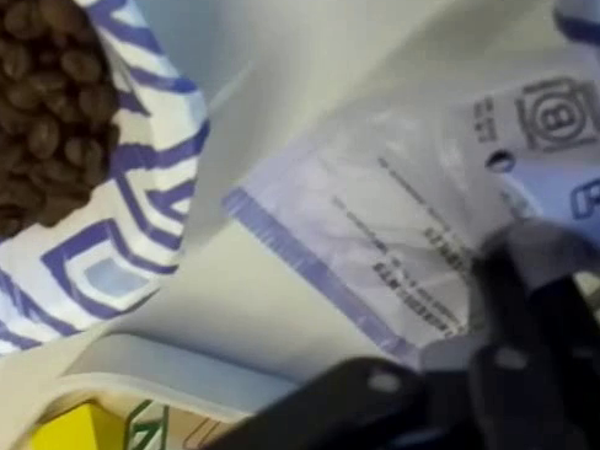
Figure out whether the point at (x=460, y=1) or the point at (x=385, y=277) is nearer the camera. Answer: The point at (x=385, y=277)
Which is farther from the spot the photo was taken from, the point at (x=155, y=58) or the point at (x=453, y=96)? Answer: The point at (x=155, y=58)
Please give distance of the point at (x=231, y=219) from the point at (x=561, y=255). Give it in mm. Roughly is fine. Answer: 129 millimeters
